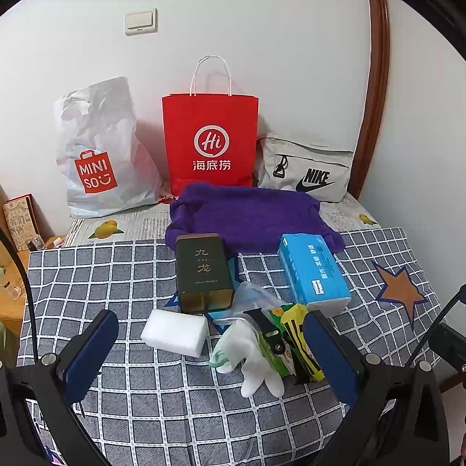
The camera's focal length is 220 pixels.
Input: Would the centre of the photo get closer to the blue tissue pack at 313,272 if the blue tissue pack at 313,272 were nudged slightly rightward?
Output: no
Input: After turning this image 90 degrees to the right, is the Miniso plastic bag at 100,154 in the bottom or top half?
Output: top
